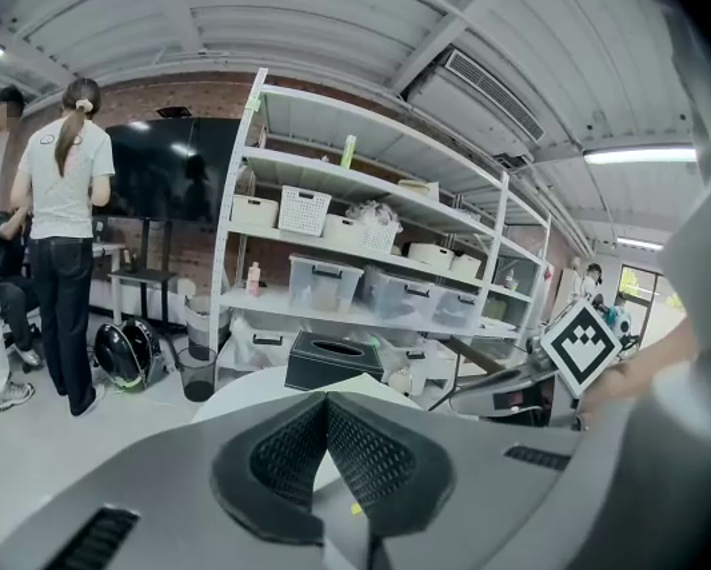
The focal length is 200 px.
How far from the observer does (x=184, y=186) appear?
0.934m

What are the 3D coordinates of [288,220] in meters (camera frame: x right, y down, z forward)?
(-0.334, -0.332, 0.968)

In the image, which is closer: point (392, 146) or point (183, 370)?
point (183, 370)

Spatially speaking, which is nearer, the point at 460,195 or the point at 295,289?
the point at 295,289

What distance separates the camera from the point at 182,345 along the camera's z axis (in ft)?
4.180

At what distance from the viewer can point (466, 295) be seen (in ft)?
4.881

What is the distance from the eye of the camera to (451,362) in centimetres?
150.3

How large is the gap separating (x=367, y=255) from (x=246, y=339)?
0.878m

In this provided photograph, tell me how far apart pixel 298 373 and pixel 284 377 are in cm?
6.9

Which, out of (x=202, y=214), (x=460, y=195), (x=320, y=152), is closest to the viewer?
(x=202, y=214)

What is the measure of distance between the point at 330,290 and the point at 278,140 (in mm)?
1392

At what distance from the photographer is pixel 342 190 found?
4.538 feet

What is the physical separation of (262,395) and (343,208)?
166.5cm

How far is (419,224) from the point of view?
6.448 ft

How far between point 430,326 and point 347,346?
1084mm

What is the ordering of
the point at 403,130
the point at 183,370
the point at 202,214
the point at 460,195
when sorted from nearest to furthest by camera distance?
the point at 183,370, the point at 202,214, the point at 403,130, the point at 460,195

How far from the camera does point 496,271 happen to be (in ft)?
8.136

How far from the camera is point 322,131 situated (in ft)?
4.345

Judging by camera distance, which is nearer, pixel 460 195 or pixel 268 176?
pixel 268 176

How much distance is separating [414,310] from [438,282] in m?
0.939

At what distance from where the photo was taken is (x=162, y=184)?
0.877m

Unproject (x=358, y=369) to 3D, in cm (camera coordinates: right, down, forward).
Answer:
(0.8, 17.6, 40.1)

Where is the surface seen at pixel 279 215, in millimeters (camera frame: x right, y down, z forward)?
(-397, -376, 996)
